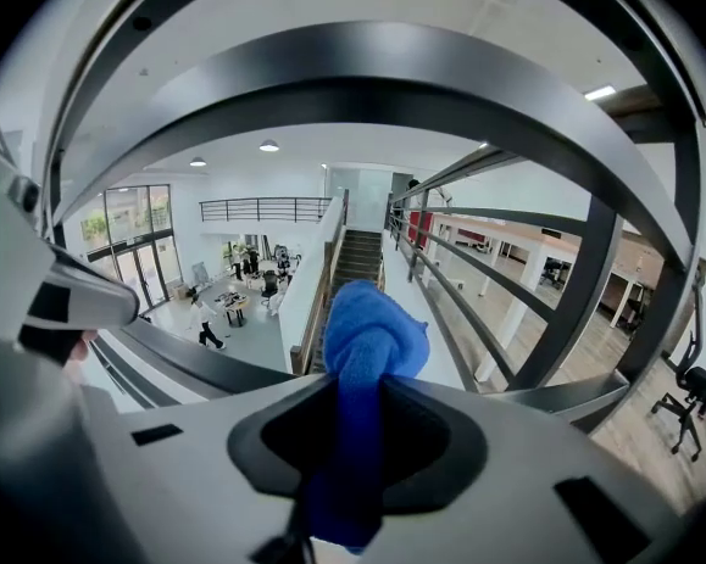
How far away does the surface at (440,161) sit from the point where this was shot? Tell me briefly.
Somewhere near 475cm.

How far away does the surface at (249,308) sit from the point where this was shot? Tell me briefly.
Somewhere near 589cm.

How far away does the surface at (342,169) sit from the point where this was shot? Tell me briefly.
Somewhere near 685cm.

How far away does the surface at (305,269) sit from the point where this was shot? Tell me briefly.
Somewhere near 317cm.

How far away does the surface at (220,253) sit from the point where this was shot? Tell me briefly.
Somewhere near 790cm.

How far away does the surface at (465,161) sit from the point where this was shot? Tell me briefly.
Somewhere near 63cm.

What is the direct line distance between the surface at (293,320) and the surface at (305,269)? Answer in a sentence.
It comes to 91cm.

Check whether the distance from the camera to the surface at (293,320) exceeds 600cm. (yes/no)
no

